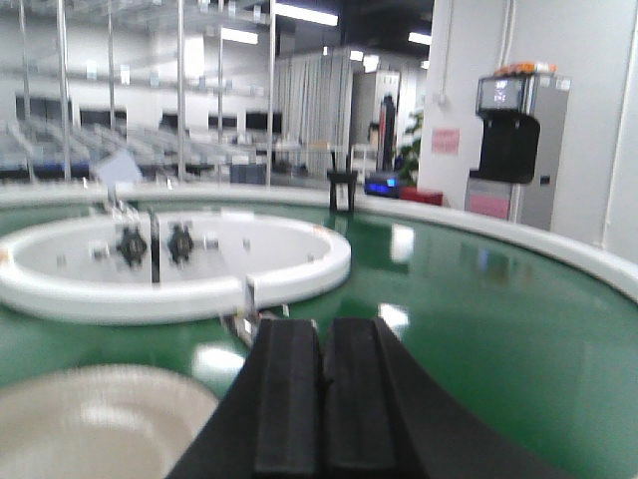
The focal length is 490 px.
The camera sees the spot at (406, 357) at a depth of ten centimetres.
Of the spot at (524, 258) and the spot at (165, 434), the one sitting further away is the spot at (524, 258).
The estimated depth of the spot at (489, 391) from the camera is fifty-two centimetres.
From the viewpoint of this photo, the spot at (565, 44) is three hundred twelve centimetres away.
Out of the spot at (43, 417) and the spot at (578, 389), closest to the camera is the spot at (43, 417).
